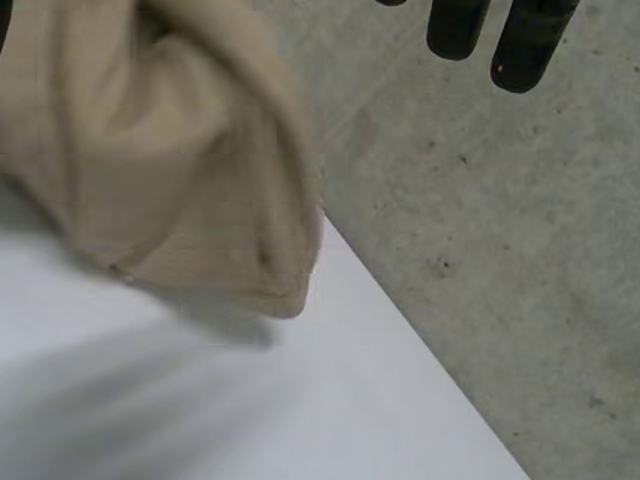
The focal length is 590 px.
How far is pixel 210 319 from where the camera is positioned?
0.458 m

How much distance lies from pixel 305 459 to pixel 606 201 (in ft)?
1.295

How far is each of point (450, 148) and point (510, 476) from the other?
1.149 feet

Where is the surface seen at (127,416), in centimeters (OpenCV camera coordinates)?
(-11.4, 10.5, 34.4)

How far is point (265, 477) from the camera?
37.9 centimetres

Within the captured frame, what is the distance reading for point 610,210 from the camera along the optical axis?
1.970 feet

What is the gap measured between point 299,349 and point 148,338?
155 mm

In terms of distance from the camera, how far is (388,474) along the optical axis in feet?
1.560

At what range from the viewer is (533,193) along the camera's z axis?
2.068 ft

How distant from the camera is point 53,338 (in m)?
0.343

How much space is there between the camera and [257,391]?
43.9cm

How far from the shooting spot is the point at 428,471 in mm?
523

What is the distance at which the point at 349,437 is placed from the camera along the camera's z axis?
47.4cm

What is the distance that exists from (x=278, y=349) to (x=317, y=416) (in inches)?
2.51

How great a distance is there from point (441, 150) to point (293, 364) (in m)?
0.310

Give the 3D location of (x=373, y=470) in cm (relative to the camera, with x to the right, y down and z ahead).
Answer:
(4.0, 17.8, 46.6)

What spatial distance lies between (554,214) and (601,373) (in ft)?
0.544

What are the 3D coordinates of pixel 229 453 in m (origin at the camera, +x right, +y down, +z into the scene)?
(-0.058, 0.136, 0.374)
